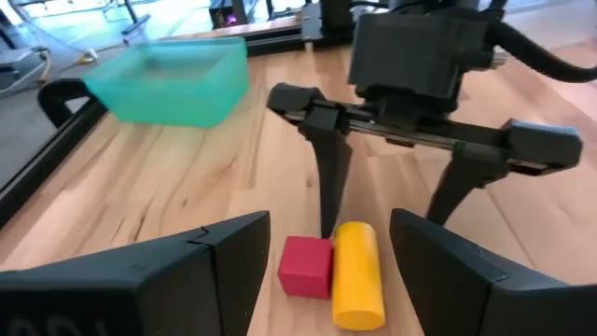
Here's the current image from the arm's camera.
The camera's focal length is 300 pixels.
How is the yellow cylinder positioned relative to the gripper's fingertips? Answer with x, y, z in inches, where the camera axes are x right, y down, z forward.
(0.8, 2.0, 2.4)
